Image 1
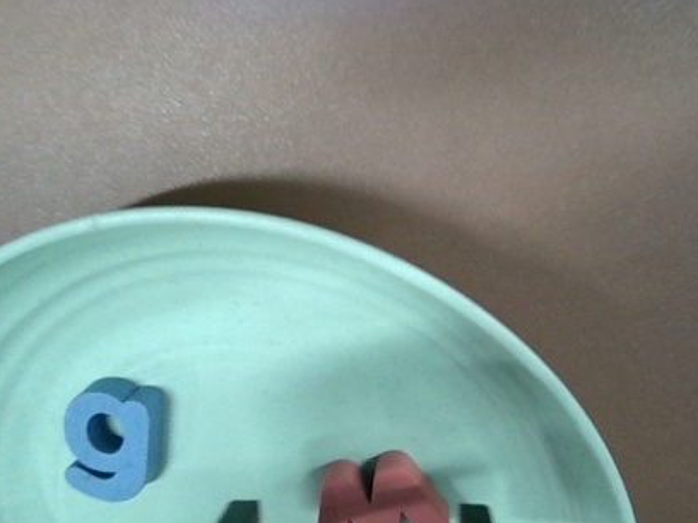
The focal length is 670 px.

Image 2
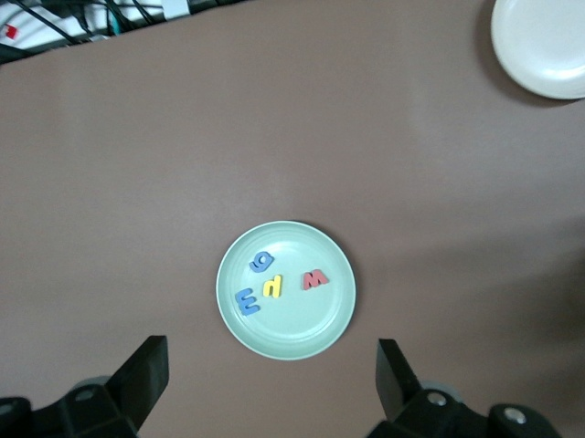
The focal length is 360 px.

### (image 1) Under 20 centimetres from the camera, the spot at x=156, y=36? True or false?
true

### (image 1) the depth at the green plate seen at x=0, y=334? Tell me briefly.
Approximately 17.0 centimetres.

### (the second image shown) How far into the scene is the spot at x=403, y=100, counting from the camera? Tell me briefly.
50.3 centimetres.

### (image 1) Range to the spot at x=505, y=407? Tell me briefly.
About 15.3 centimetres.

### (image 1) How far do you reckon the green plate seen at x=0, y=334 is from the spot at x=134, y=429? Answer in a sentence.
I'd say 4.0 centimetres.

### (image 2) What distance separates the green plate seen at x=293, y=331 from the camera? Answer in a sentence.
It's roughly 52.5 centimetres from the lens.

